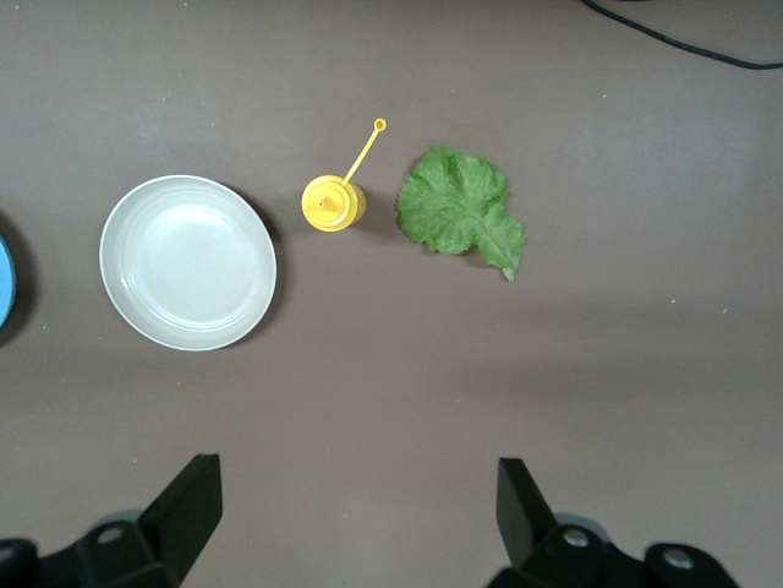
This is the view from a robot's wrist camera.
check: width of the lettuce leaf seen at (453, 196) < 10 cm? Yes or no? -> No
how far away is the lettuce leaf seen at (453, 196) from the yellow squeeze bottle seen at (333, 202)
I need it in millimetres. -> That's roughly 180 mm.
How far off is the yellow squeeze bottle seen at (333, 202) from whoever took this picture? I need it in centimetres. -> 38.9 cm, roughly.
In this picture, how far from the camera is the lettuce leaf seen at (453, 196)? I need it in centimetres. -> Approximately 52.3 cm.
